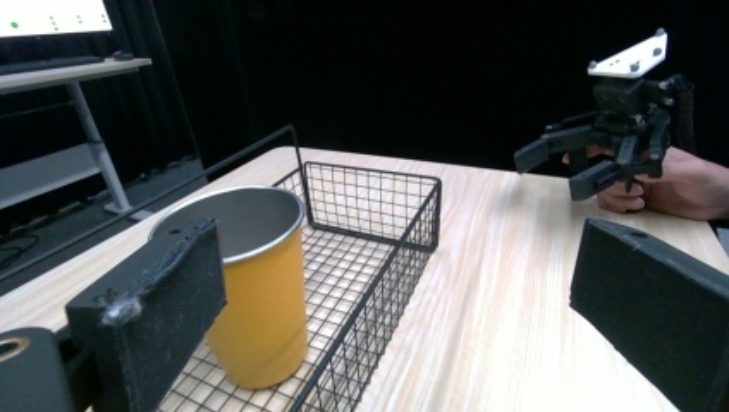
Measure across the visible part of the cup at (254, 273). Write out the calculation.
Real size ≈ 12.4 cm
Edge pixels: (211, 194), (302, 359)
Size in pixels = sqrt((302 - 211)^2 + (359 - 194)^2) = 188 px
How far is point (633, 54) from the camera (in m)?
0.350
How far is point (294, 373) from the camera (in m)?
0.254
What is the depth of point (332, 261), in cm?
36.4
